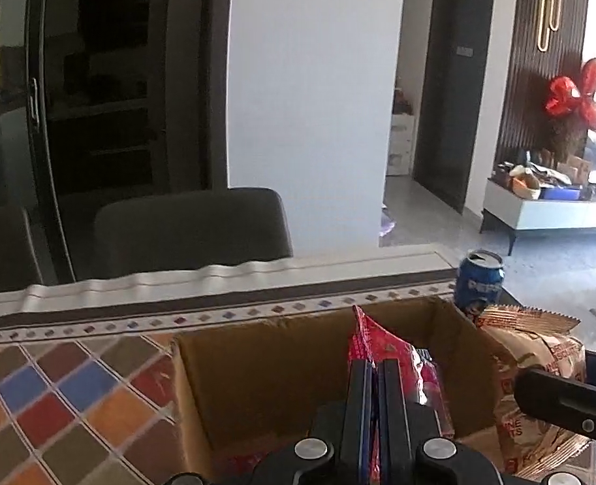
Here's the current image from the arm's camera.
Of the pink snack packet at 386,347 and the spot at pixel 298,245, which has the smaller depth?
the pink snack packet at 386,347
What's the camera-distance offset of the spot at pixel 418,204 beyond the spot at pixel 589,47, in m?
1.00 m
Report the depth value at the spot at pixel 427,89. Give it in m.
3.28 m
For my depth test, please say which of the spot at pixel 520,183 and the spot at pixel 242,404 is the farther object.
the spot at pixel 520,183
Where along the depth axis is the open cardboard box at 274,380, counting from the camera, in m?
0.33 m
